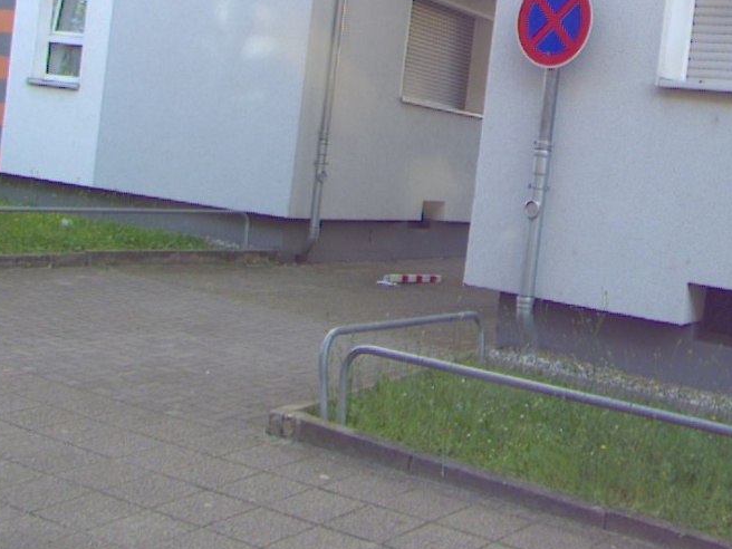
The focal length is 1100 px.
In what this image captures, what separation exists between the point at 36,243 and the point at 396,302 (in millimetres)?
3311

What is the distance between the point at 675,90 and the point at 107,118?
865 cm

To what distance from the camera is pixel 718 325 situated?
675 cm

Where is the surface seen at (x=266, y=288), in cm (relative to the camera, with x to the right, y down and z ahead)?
(-88, 11, 1059)

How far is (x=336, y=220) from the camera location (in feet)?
42.2

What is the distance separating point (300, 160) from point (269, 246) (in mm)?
1022

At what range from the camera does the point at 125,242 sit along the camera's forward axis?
1141cm

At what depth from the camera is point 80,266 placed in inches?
419

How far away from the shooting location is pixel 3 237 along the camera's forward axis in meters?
10.8

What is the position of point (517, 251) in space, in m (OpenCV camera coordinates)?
(1.03, -0.15, 7.38)

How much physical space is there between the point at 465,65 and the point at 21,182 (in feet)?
19.4

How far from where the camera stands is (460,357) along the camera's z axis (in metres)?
7.95

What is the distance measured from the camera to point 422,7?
14.2m

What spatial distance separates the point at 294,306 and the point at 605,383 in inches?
140

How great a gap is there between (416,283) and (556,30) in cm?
530

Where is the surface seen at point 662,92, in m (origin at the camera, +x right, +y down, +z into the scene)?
(1.86, -1.10, 6.65)

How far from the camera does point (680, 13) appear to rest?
6.69 metres

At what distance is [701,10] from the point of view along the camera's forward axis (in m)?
6.76
